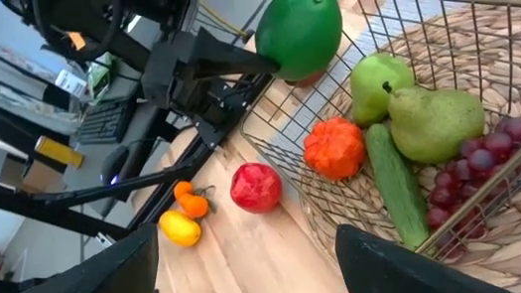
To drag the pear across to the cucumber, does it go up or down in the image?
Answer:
Down.
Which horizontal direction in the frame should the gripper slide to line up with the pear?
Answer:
Right.
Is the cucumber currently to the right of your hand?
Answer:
Yes.
